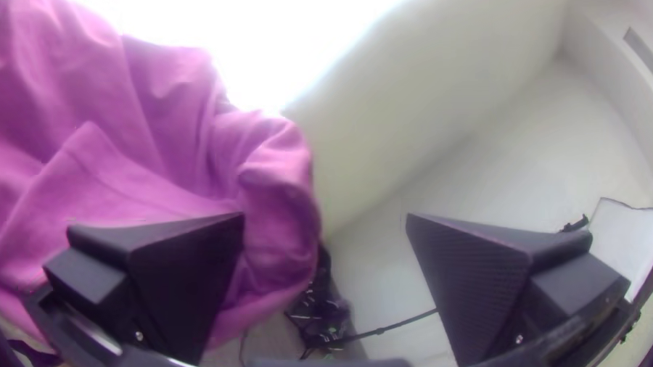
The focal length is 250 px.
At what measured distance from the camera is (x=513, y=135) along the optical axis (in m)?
0.989

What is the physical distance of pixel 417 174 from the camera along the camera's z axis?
126.7 cm

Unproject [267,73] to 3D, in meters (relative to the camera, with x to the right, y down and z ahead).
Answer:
(-0.126, -0.228, 0.478)

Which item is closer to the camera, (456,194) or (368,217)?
(456,194)

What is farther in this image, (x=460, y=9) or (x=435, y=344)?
(x=435, y=344)

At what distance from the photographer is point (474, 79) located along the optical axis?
74.1 centimetres

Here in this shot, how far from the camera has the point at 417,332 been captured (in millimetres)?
1150

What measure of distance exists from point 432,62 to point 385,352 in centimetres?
152.0

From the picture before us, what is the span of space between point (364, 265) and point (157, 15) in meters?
1.495

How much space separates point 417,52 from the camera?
0.562 m

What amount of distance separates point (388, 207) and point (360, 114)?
809mm

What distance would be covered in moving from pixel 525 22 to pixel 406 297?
4.688 feet

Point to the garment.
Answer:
(144,134)

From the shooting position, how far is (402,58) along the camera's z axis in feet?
1.851

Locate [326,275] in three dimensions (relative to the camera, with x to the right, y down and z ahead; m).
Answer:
(-0.004, 0.589, 1.523)

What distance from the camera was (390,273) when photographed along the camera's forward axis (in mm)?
1333

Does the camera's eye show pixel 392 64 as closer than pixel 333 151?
Yes

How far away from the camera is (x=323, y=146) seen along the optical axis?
0.768 m
